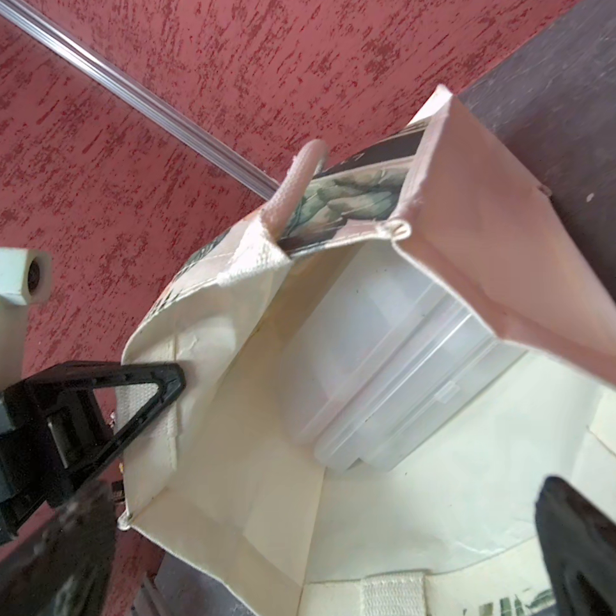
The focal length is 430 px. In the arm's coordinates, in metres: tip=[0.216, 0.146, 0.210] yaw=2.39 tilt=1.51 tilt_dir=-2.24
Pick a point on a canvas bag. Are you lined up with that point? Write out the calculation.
Canvas bag: at (383, 560)
Where the gripper would land if it went straight down: right of the picture
Offset right in the picture ≈ -0.143 m
Offset up in the picture ≈ 0.088 m
Picture right, in the arm's axes = (cos(yaw), sin(yaw)) = (cos(2.39), sin(2.39)) = (-0.731, 0.683)
Picture up, in the arm's axes = (-sin(yaw), cos(yaw)) = (-0.683, -0.731)
Move = offset right × picture right + offset up × picture up = -0.143 × (-0.731, 0.683) + 0.088 × (-0.683, -0.731) = (0.044, -0.162) m
New position = tip + move = (0.216, 0.146) + (0.044, -0.162) = (0.260, -0.016) m
Distance to move = √(0.044² + (-0.162)²) = 0.168 m
Lined up (within 0.02 m)? 0.168 ≥ 0.02, so no
